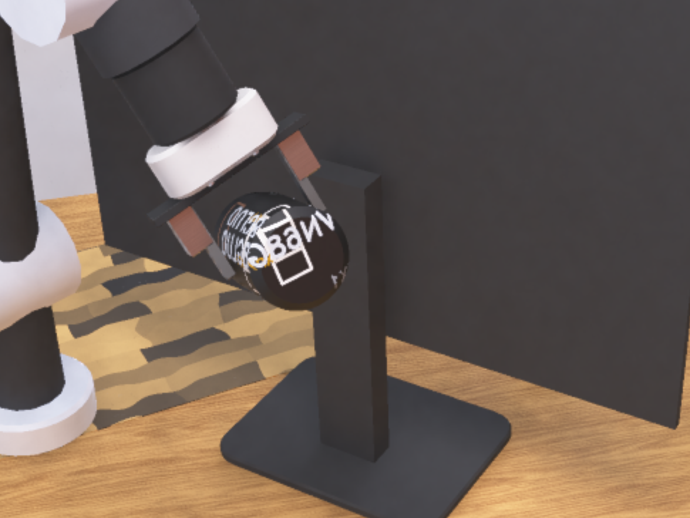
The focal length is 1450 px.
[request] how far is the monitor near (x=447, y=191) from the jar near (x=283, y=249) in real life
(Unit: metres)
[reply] 0.245m
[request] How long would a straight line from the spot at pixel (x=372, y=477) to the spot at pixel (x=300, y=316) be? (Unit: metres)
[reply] 0.266m
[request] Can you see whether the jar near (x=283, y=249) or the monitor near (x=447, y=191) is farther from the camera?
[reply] the monitor
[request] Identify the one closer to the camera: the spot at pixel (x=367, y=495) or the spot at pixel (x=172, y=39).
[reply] the spot at pixel (x=172, y=39)
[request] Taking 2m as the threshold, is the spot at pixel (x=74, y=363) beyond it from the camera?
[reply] no
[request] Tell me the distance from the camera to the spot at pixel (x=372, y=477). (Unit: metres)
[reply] 1.231m
